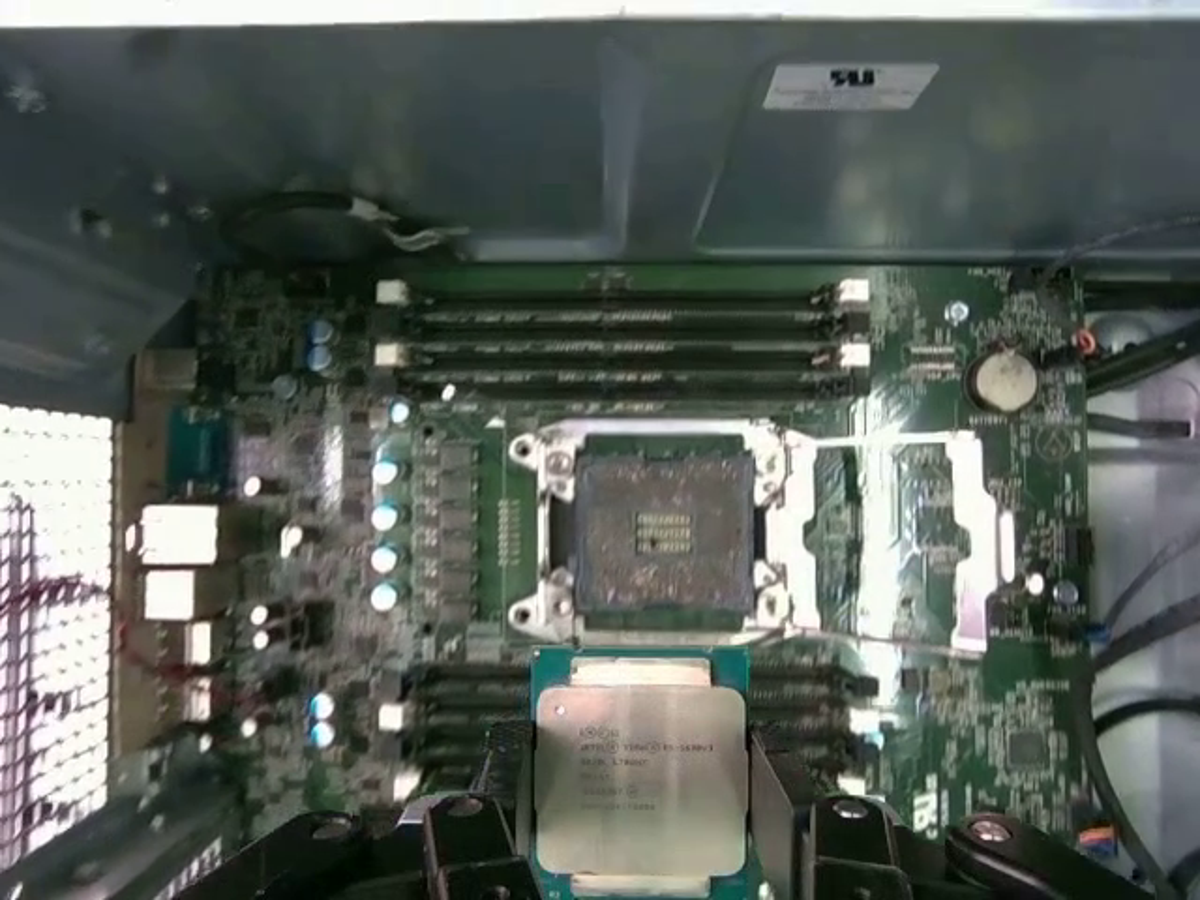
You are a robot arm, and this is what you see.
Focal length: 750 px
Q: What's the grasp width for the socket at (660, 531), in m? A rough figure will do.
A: My estimate is 0.06 meters.
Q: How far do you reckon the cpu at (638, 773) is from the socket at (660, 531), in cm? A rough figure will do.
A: About 11 centimeters apart.
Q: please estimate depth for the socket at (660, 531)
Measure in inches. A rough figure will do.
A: The socket at (660, 531) sits about 10 inches away.
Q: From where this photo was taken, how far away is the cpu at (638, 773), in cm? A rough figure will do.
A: 15 centimeters or so.
